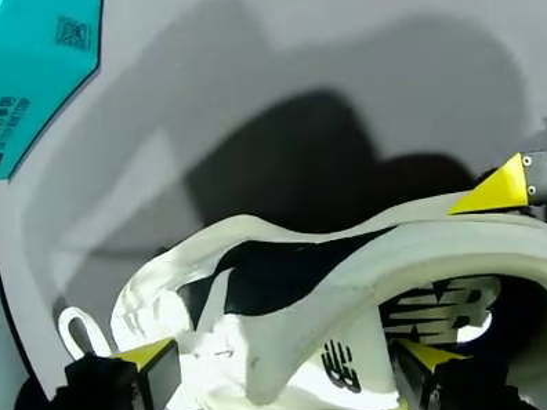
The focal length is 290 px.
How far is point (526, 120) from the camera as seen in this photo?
4.63 inches

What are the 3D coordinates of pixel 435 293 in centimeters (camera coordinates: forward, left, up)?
(10.7, -6.9, -3.7)

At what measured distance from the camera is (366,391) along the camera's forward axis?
78 mm

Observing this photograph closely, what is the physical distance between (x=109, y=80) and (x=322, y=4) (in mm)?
209

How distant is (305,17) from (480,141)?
0.13m

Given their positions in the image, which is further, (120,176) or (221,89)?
(120,176)

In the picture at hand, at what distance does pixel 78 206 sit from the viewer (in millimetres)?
272

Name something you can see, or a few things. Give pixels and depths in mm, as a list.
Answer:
- pale tongue (282, 380): 73 mm

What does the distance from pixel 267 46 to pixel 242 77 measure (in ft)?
0.09

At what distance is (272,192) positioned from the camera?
0.18 m

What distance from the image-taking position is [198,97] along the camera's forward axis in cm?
20.0

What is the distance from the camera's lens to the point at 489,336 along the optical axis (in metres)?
0.09

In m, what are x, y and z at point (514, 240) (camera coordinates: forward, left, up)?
(0.064, -0.071, -0.008)

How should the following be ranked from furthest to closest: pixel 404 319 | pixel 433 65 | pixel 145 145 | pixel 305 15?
1. pixel 145 145
2. pixel 305 15
3. pixel 433 65
4. pixel 404 319

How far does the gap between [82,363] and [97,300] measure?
0.26 metres

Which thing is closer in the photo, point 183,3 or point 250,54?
point 250,54

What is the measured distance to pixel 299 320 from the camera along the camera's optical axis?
78mm

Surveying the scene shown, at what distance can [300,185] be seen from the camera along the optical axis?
0.17m
